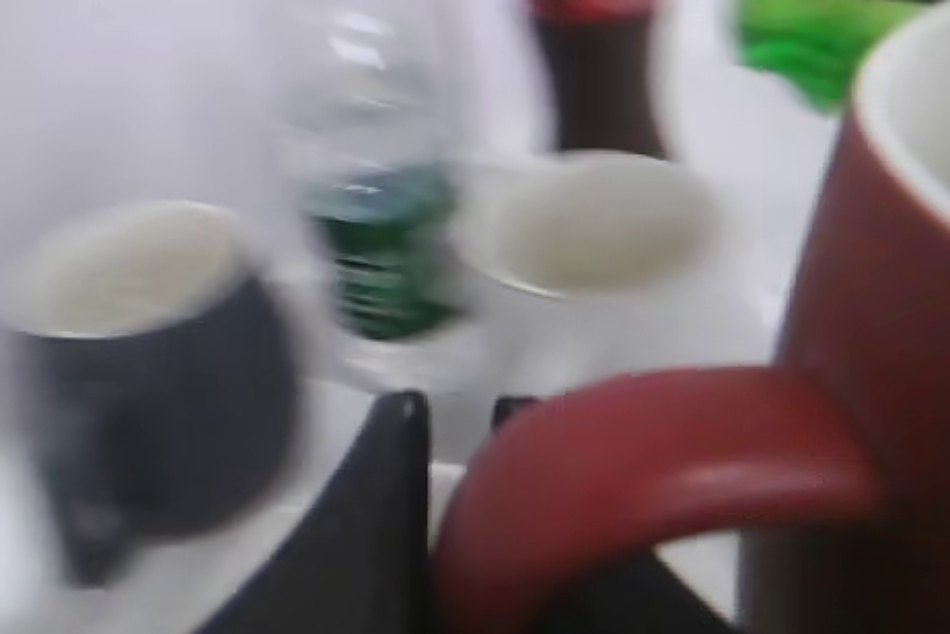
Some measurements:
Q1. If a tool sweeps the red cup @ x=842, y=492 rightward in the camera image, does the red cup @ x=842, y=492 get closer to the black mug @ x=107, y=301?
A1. no

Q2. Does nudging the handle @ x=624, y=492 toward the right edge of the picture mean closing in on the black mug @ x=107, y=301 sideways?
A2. no

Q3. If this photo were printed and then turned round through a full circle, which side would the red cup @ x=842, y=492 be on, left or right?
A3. right

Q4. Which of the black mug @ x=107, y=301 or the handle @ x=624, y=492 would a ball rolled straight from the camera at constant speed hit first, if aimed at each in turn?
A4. the handle

